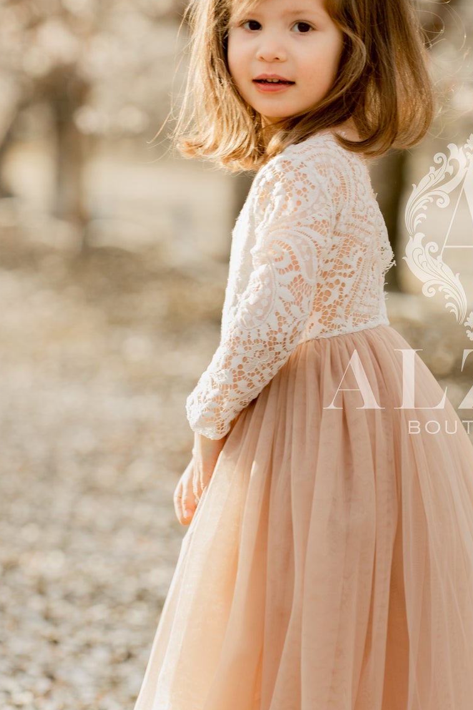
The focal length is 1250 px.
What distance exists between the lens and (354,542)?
101 inches

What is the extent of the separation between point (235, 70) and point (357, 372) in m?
0.70

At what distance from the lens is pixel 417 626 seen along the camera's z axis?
259cm

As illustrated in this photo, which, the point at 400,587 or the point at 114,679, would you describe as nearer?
the point at 400,587

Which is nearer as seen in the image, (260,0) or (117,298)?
(260,0)

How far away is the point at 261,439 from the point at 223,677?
19.4 inches

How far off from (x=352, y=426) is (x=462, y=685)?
1.94ft

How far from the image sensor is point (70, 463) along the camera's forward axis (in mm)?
8861

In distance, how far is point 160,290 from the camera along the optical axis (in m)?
15.9

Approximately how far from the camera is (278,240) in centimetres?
249

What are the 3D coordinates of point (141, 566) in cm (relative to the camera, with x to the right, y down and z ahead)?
(-50, 112, 667)

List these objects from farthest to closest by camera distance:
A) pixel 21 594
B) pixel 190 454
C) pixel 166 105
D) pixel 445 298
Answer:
pixel 166 105
pixel 445 298
pixel 190 454
pixel 21 594

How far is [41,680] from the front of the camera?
16.3ft

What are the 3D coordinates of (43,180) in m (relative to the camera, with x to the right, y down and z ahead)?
(-6.60, -5.95, 42.42)

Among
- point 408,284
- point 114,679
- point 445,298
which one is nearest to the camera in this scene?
point 114,679

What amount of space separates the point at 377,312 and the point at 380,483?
0.38 metres

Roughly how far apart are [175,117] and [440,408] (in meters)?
0.96

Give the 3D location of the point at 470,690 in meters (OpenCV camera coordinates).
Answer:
(0.49, 0.71, 2.64)

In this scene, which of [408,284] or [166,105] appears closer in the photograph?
[408,284]

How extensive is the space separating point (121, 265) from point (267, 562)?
15.4 metres

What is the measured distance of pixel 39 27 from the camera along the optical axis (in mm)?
15993

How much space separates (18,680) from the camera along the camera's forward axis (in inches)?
196

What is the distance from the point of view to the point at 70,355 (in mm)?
12828
